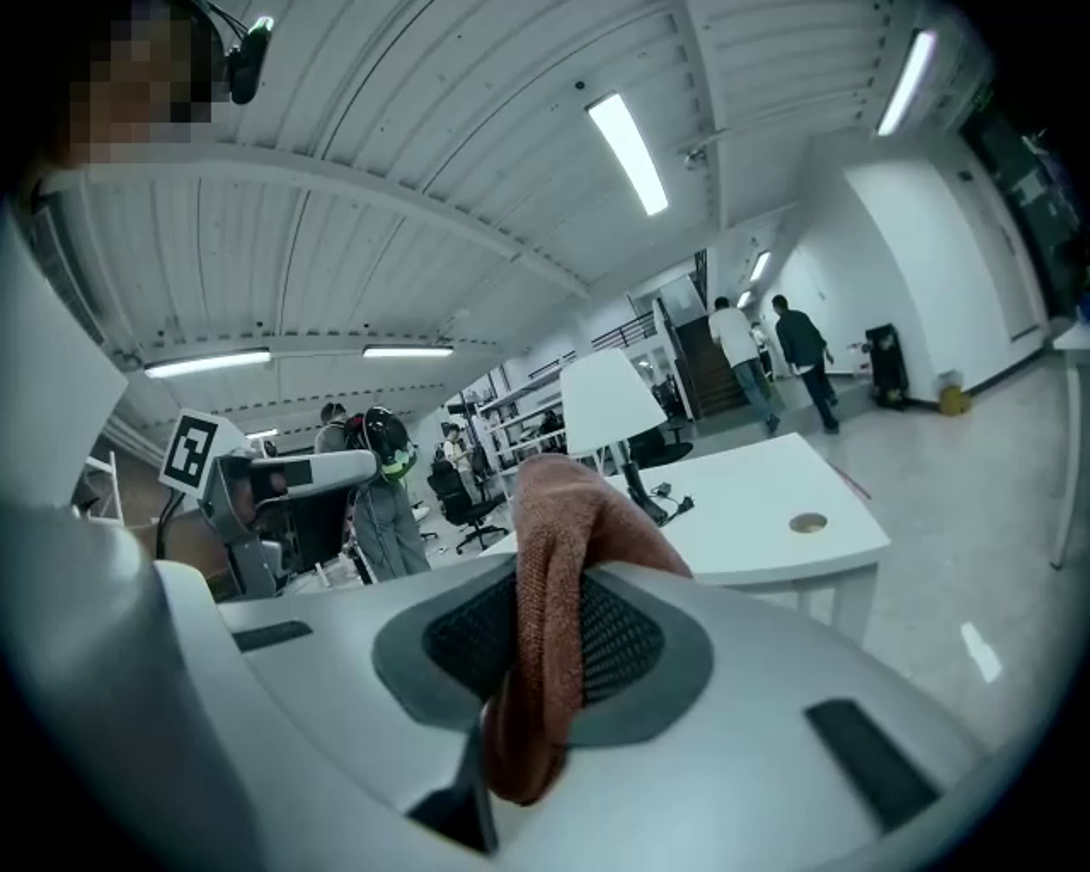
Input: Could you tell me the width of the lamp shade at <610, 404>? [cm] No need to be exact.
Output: 17 cm
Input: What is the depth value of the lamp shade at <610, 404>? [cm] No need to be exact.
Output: 45 cm
